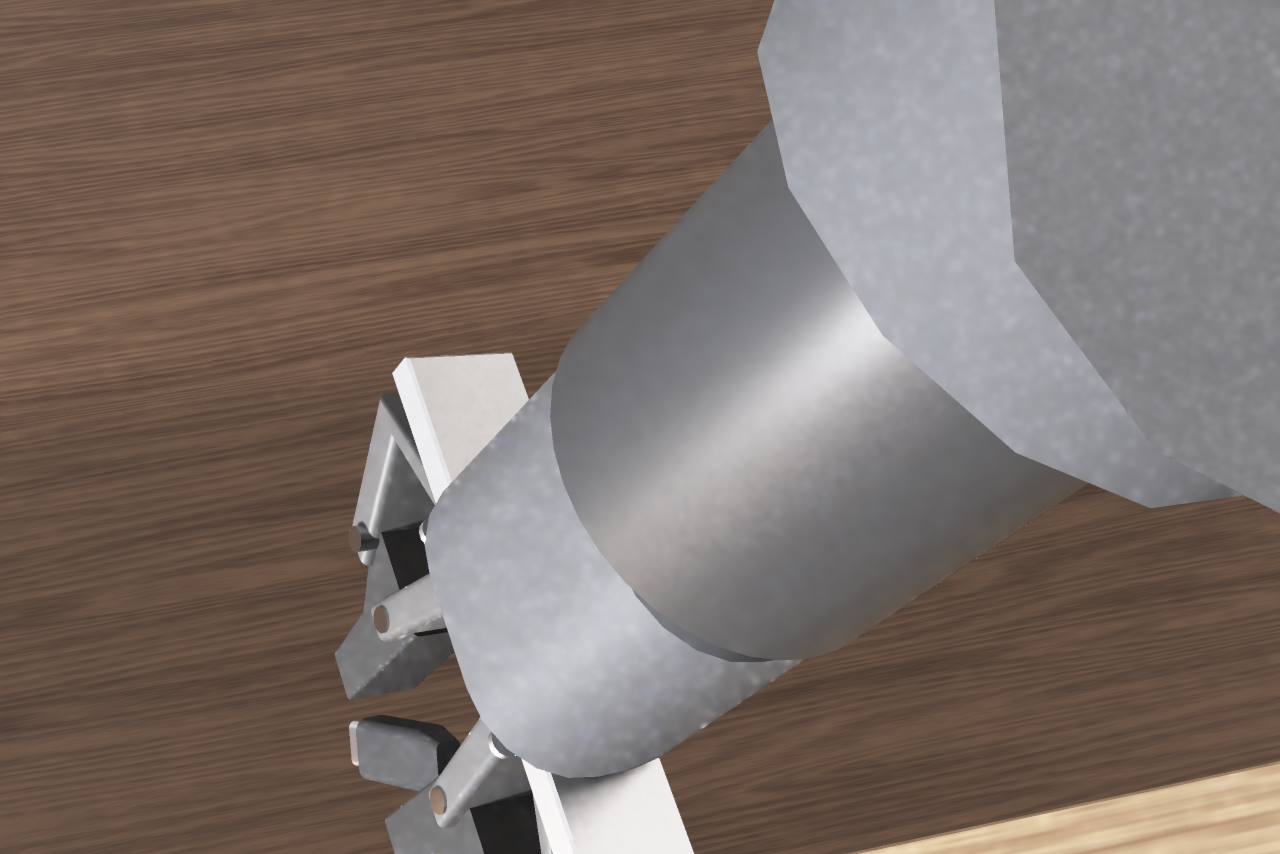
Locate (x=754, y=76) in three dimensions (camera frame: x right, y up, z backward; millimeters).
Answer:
(139, 426, -2159)

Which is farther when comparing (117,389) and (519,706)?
(117,389)

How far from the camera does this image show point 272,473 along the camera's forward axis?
1715 mm

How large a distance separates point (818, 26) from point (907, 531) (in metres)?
0.058

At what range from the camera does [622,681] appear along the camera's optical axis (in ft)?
0.770

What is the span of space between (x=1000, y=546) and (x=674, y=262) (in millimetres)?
1495

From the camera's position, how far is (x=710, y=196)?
0.204m

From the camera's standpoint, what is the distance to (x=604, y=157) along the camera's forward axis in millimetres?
2050

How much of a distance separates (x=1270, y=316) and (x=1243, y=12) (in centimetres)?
2.5

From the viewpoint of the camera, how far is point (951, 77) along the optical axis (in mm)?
153

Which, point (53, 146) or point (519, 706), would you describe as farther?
point (53, 146)

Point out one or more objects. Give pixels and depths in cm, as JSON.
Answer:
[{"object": "plug", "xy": [401, 750], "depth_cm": 30.7}]

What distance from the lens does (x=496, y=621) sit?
249 millimetres

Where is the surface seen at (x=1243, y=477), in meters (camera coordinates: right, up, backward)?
(0.047, -0.004, -0.138)

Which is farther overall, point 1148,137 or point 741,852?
point 741,852

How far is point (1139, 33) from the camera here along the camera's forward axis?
111 millimetres

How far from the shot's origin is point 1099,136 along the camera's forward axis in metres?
0.117

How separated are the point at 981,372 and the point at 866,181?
0.020m
